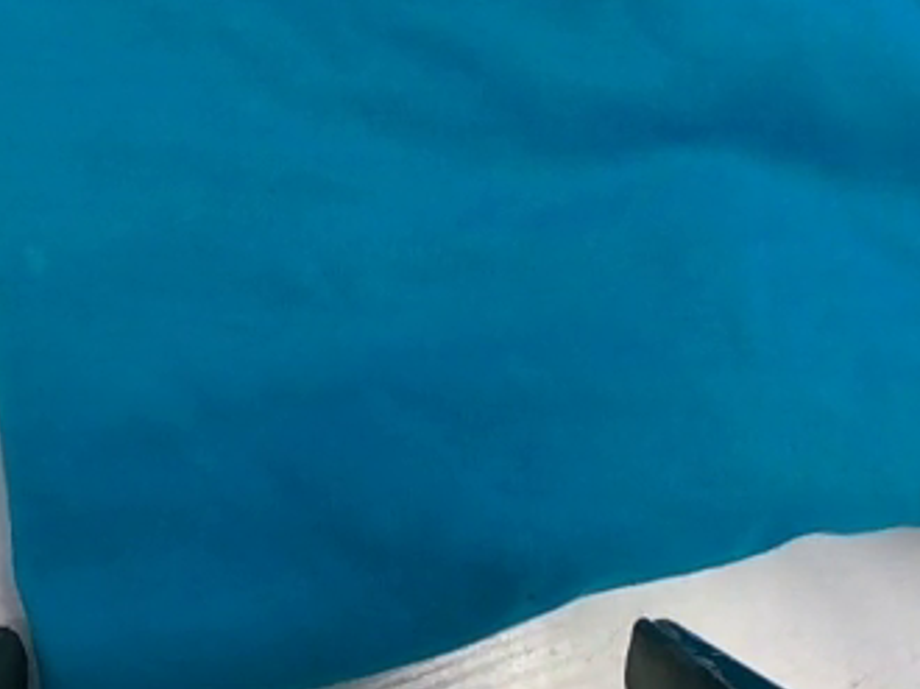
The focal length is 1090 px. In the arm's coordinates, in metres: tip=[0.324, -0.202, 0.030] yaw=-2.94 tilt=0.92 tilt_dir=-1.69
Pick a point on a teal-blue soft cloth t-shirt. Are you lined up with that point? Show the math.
Teal-blue soft cloth t-shirt: at (514, 196)
Going straight down, the gripper lands at: (291, 629)
Error right in the picture ≈ 0.034 m
Error up in the picture ≈ 0.067 m
Picture right, in the arm's axes = (cos(yaw), sin(yaw)) = (cos(-2.94), sin(-2.94)) = (-0.980, -0.200)
Picture up, in the arm's axes = (-sin(yaw), cos(yaw)) = (0.200, -0.980)
Move = error right * picture right + error up * picture up = 0.034 * (-0.980, -0.200) + 0.067 * (0.200, -0.980) = (-0.020, -0.072) m
Goal = tip + move = (0.324, -0.202) + (-0.020, -0.072) = (0.304, -0.274) m
Length of the move = sqrt((-0.020)^2 + (-0.072)^2) = 0.075 m
Lined up (within 0.02 m)? 0.075 >= 0.02, so no
